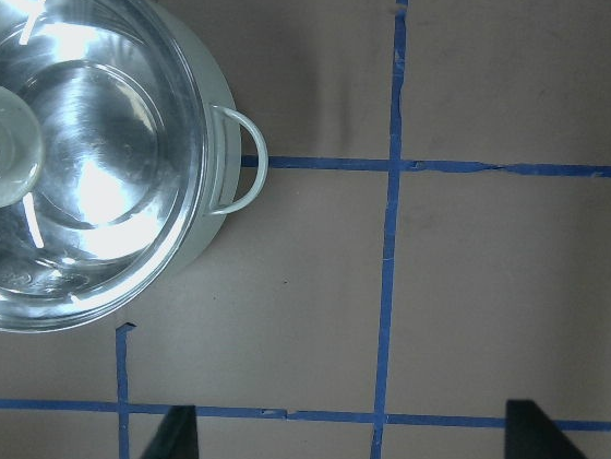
Depth reading at point (370,21)? In inches, please.
=> Relative to the camera, point (370,21) sits at a depth of 16.7 inches.
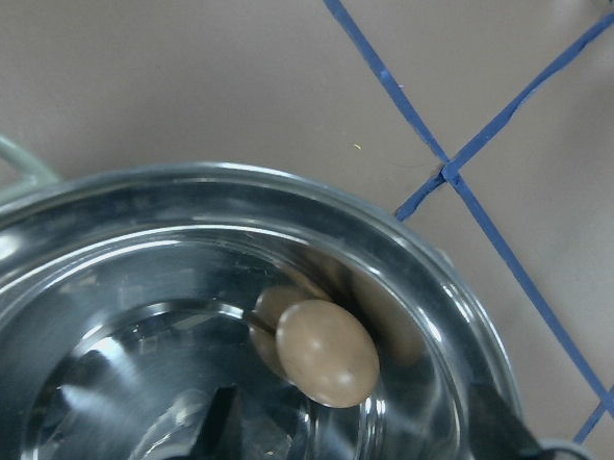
Depth reading at point (329,122)? In inches, please.
=> Relative to the camera, point (329,122) sits at a depth of 11.8 inches.
